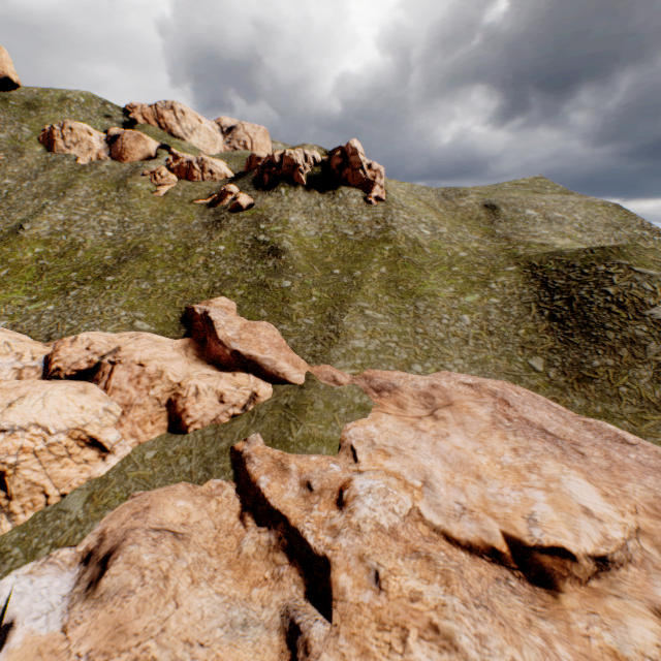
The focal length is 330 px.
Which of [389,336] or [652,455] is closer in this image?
[652,455]

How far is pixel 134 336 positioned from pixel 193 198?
131ft

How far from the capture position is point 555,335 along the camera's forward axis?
1171 inches

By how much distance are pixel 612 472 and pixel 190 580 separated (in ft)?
74.5

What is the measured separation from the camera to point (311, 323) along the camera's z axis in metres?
33.8

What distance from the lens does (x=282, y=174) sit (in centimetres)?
5794

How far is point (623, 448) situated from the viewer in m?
20.5

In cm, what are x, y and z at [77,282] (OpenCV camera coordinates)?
(-3245, -617, 4247)

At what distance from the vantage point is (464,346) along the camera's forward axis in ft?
100

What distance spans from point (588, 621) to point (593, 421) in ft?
42.7

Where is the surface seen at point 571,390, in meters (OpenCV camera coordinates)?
(18.98, 4.76, 26.02)

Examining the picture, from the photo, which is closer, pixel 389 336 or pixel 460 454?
pixel 460 454

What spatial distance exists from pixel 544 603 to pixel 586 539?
150 inches

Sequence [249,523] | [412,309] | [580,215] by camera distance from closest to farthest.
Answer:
[249,523]
[412,309]
[580,215]

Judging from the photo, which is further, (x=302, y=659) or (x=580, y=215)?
(x=580, y=215)

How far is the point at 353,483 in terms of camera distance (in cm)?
1761

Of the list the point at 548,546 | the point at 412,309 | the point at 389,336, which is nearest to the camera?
the point at 548,546

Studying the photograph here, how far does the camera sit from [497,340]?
1215 inches

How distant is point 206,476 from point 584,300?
35.3 meters

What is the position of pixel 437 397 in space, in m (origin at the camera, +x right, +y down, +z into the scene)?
(8.10, 5.05, 25.05)

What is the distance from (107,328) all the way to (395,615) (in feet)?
120

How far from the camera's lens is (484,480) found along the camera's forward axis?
1838cm

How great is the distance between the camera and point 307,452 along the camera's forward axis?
21828 mm
